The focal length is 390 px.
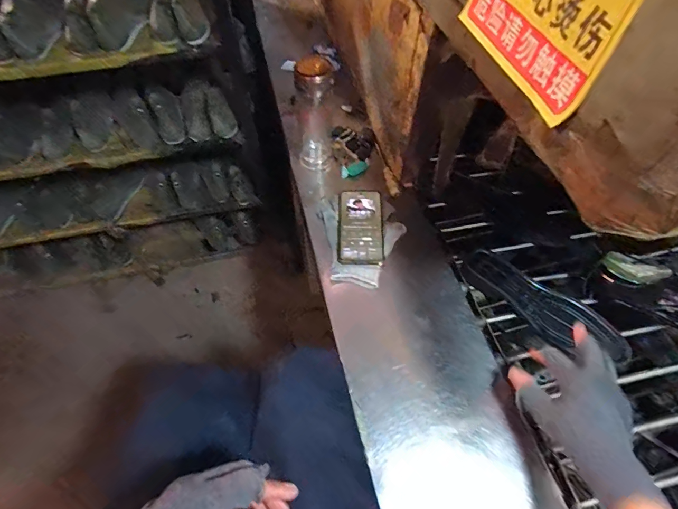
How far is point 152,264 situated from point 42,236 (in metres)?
0.320

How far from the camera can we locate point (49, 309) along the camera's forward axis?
1.292 m

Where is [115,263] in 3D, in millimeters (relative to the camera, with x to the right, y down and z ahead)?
(-737, 30, 1280)

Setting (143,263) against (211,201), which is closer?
(211,201)

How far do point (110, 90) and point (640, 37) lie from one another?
92.2cm

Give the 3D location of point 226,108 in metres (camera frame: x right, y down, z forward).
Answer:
(-0.267, -0.347, 0.924)

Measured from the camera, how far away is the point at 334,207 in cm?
70.9

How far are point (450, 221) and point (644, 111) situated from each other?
1.691 feet

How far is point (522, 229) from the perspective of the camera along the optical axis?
76.1 centimetres

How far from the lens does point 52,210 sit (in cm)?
103.8

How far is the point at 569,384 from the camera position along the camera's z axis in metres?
0.455

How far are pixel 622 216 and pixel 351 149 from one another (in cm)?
58.7

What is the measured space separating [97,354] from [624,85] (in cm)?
159.6

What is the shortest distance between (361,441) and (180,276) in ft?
3.585

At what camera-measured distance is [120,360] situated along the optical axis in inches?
55.24

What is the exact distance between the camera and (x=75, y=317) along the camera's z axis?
1330mm

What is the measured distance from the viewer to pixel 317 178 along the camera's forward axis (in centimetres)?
76.9

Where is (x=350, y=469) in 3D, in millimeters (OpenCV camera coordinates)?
(15, 266, 481)

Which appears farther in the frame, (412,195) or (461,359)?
(412,195)

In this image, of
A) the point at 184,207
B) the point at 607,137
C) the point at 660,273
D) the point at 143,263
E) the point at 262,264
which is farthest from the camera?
the point at 262,264

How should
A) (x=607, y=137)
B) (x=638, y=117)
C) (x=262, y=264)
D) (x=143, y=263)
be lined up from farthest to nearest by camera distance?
(x=262, y=264), (x=143, y=263), (x=607, y=137), (x=638, y=117)

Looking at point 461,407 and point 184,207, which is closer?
point 461,407

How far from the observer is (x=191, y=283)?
56.21 inches
